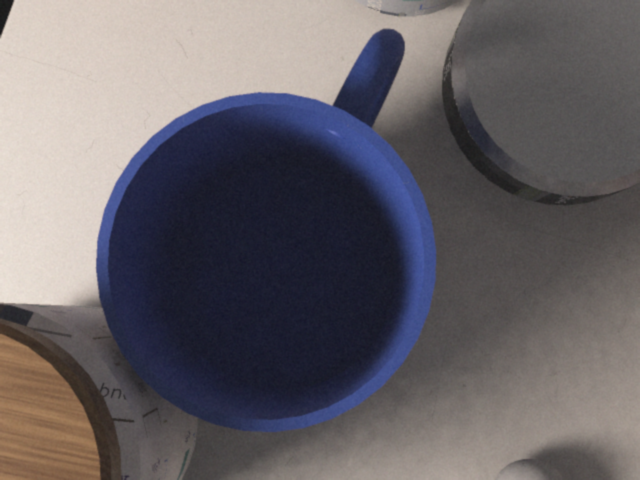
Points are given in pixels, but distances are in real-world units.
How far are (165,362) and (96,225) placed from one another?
9.9 cm

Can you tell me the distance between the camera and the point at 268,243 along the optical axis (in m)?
0.358

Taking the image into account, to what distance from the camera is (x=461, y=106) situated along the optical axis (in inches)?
13.14

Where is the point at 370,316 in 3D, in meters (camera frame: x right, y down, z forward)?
(0.018, 0.027, 0.356)

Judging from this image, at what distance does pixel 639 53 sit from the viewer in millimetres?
332

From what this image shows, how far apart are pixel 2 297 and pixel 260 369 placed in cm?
9.6

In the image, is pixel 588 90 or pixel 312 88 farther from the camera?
pixel 312 88

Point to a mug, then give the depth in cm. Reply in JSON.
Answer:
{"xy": [270, 254], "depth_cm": 35.8}

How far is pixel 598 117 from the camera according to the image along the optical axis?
33.0cm

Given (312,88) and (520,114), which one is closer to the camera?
(520,114)

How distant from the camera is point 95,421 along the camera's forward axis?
0.223 meters

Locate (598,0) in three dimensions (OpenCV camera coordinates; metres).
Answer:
(0.092, -0.079, 0.333)

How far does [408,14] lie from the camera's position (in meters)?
0.360

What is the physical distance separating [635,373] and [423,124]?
11.6cm

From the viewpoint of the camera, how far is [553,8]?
0.333 m

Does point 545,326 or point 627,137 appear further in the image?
point 545,326

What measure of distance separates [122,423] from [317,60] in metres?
0.174

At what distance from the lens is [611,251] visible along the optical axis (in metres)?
0.362
